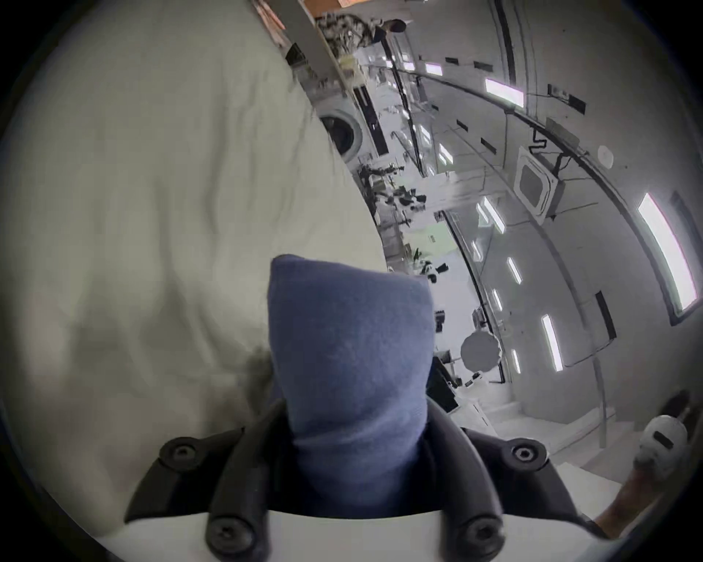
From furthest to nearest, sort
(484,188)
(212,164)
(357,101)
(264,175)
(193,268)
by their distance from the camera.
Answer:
(484,188) → (357,101) → (264,175) → (212,164) → (193,268)

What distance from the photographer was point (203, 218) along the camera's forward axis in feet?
0.51

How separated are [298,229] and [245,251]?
14.3cm

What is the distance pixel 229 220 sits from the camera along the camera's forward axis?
7.49 inches

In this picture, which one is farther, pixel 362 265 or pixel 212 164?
pixel 362 265

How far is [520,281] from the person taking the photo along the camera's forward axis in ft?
18.80

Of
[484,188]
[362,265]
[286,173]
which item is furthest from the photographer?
[484,188]

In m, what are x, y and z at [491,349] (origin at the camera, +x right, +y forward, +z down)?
(2.625, 3.220, 1.278)

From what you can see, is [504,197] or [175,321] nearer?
[175,321]

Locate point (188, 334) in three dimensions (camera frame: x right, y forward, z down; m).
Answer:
(-0.128, 0.128, 0.041)

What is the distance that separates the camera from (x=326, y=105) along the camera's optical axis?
1032mm

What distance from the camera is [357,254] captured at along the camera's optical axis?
67.9 centimetres

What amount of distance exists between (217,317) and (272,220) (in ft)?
0.53

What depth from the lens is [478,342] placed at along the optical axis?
11.159ft

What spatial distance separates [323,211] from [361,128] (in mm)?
1154

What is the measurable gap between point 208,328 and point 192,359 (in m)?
0.03

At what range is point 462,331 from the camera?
22.431 ft

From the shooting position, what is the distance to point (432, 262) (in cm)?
464.9

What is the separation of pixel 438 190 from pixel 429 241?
230.1cm

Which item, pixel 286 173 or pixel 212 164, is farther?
pixel 286 173

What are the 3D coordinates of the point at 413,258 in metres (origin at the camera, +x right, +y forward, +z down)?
(1.392, 4.522, -0.511)

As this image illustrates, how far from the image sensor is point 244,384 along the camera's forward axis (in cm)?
17.0

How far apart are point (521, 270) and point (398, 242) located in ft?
15.47
